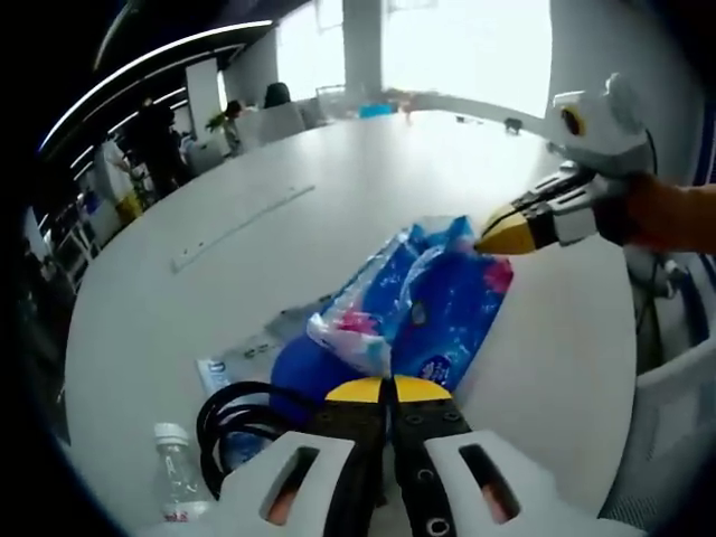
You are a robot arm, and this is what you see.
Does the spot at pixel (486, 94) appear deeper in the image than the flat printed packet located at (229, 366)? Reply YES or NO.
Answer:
YES
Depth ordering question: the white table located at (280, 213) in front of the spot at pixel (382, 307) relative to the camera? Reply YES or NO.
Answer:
NO
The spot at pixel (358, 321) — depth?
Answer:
about 13.5 cm
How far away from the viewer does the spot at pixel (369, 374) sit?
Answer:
about 11.4 cm
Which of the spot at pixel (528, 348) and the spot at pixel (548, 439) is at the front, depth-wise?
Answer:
the spot at pixel (548, 439)
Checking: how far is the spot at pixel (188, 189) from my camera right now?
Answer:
about 53.0 cm
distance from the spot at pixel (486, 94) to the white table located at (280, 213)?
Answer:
about 225.1 cm
